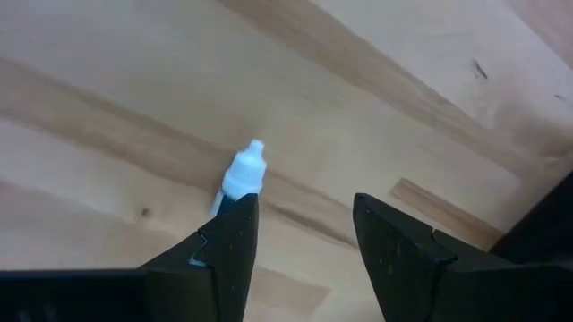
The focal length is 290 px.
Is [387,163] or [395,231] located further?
[387,163]

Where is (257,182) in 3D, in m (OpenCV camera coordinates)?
(-0.013, 0.010, 0.133)

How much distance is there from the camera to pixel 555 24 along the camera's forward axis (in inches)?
5.21

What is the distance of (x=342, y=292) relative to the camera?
0.19 m

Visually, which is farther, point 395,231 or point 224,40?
point 224,40

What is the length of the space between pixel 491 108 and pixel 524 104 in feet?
0.06

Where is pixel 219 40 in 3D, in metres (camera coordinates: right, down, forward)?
(-0.026, -0.048, 0.117)

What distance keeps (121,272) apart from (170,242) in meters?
0.13

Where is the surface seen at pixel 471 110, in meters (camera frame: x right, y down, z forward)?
(0.094, -0.025, 0.146)

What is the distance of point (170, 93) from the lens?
123 millimetres

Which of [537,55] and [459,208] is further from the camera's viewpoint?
[459,208]

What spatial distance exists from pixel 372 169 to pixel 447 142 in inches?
1.63

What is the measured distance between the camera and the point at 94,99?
0.12 metres

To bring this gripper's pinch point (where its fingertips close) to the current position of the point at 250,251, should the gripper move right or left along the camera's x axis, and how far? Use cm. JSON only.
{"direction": "left", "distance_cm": 2.1}

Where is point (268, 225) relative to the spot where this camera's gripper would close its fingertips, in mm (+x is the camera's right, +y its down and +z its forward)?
(-20, 17, 51)

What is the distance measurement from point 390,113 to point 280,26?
0.07 meters

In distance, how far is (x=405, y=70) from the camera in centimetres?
13.3

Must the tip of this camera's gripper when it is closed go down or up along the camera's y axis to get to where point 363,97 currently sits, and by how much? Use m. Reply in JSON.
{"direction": "up", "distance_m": 0.048}

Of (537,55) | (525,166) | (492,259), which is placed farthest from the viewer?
(525,166)

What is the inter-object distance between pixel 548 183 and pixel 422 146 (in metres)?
0.09

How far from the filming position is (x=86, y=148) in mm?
128

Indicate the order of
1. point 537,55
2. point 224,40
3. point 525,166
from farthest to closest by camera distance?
point 525,166, point 537,55, point 224,40

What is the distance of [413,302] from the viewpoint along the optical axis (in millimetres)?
72

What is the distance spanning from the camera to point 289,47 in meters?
0.12

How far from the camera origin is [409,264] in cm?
7.3

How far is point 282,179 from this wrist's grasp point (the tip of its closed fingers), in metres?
0.04

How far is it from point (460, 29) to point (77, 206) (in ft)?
0.64
